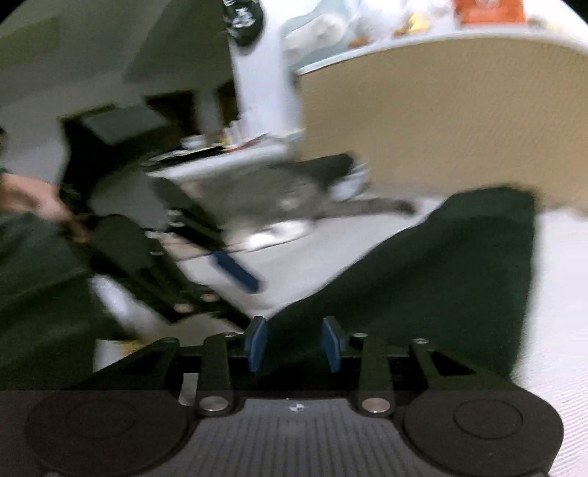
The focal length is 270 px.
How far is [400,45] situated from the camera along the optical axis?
0.47 meters

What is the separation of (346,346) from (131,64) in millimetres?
3718

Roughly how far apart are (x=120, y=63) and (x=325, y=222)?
3.49 metres

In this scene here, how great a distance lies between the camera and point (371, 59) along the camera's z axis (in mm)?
529

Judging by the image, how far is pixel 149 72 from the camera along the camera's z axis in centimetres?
238.2

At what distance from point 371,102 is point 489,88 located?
0.978 feet

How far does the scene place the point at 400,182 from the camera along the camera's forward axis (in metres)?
0.60

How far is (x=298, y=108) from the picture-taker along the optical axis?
756 mm

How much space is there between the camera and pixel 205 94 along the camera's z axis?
279.2cm

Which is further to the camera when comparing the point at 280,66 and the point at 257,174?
the point at 280,66

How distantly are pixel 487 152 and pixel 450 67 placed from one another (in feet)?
0.68

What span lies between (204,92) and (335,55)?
2.89 m

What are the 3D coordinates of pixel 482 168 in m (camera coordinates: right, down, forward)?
(0.391, -0.190, 0.447)

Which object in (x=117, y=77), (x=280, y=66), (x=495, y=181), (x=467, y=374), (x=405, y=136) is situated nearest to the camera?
(x=467, y=374)

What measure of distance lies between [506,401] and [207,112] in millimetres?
3549

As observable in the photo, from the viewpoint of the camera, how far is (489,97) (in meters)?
0.38

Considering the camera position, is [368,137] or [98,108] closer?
[368,137]

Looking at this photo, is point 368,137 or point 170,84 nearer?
point 368,137

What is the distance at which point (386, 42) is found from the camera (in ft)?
1.58

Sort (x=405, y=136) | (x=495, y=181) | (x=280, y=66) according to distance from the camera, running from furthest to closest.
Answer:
(x=280, y=66), (x=405, y=136), (x=495, y=181)

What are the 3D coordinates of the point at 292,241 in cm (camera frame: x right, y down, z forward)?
(-0.1, -3.1, 45.3)

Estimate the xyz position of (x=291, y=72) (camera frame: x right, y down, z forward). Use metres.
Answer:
(-0.004, -0.592, 0.718)

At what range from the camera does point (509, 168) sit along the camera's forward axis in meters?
0.40
